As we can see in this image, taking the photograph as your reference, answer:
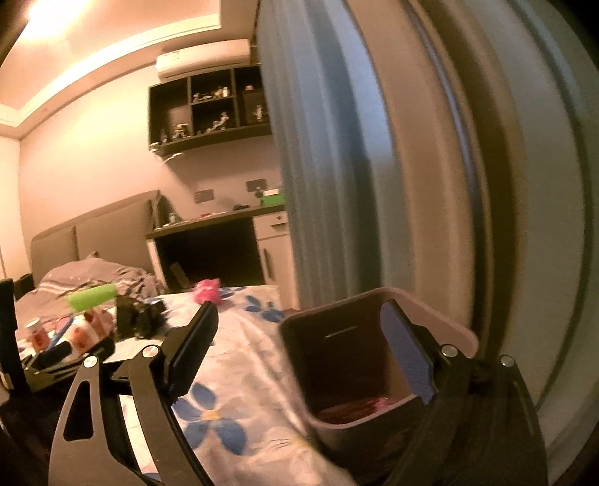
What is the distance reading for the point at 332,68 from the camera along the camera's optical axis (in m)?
0.53

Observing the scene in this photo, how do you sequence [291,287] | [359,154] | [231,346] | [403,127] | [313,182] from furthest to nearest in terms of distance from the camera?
1. [291,287]
2. [313,182]
3. [359,154]
4. [403,127]
5. [231,346]

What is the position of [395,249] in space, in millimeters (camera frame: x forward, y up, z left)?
(538, -12, -242)

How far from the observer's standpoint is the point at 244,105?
1.53 metres

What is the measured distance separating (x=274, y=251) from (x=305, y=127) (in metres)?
0.82

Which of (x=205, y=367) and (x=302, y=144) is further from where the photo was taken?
(x=302, y=144)

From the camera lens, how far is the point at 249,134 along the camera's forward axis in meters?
1.69

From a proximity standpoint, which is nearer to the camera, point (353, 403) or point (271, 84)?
point (353, 403)

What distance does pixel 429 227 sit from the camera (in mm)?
367

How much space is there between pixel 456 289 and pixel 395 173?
29.2 cm

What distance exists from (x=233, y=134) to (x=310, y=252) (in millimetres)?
1184

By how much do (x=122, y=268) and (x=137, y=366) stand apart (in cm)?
174.5

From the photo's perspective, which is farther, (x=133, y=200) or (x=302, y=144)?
(x=133, y=200)

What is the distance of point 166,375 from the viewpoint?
0.06 meters

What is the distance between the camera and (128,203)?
151.2 centimetres

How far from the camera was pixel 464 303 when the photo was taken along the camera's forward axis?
278 millimetres

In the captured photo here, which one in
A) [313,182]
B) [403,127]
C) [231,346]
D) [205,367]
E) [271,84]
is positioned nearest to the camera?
[205,367]

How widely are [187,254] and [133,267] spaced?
1.479 feet

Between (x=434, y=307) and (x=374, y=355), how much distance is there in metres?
0.15

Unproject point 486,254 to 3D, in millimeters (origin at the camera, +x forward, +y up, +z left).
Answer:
(253, -14, -274)

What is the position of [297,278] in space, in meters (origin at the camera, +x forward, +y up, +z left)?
(1.433, -0.211, 0.008)

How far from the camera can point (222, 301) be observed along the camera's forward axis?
46.2 cm

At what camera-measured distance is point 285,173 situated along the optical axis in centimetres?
122.2
